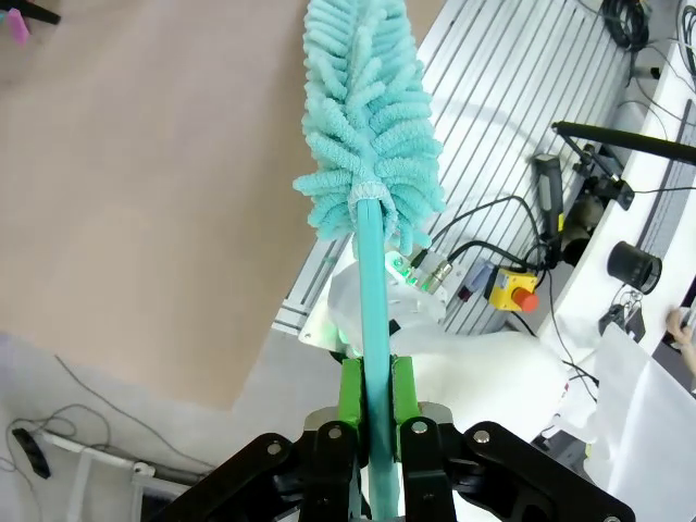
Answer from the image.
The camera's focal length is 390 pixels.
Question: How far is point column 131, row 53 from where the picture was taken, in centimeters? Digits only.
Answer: 32.7

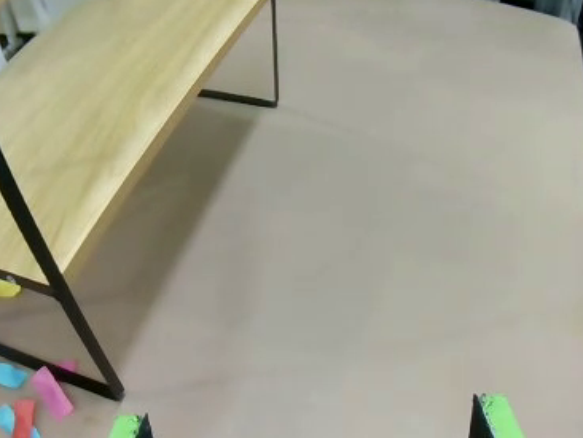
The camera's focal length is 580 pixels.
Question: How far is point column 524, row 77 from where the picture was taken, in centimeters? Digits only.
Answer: 74.5

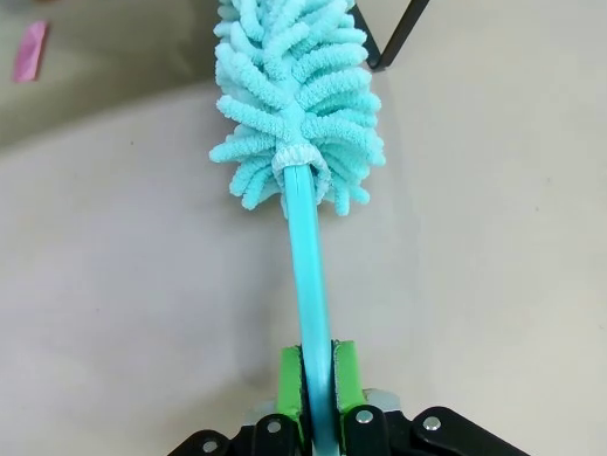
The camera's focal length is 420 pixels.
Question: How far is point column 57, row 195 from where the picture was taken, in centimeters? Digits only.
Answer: 21.1

